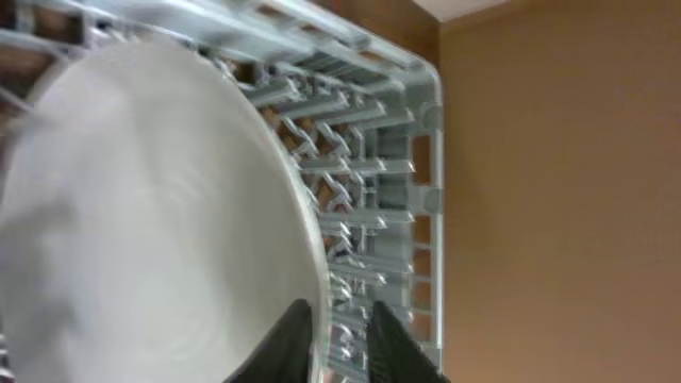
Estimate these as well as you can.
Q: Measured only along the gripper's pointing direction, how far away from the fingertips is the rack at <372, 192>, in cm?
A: It's 31.7 centimetres.
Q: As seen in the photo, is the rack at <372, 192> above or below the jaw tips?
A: The rack at <372, 192> appears above the jaw tips in the photo.
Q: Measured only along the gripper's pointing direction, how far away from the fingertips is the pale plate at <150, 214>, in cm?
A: It's 6.8 centimetres.
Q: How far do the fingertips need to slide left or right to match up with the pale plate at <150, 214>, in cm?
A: 8.7 centimetres to the left to line up with the pale plate at <150, 214>.
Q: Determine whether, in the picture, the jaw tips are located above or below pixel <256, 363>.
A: In the picture, the jaw tips are above pixel <256, 363>.
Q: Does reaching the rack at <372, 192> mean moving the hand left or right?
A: The rack at <372, 192>? right.
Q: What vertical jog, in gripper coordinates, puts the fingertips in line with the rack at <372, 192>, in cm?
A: The TCP, moving up or down in gripper coordinates to center on the rack at <372, 192>, needs to go 10.8 centimetres down.
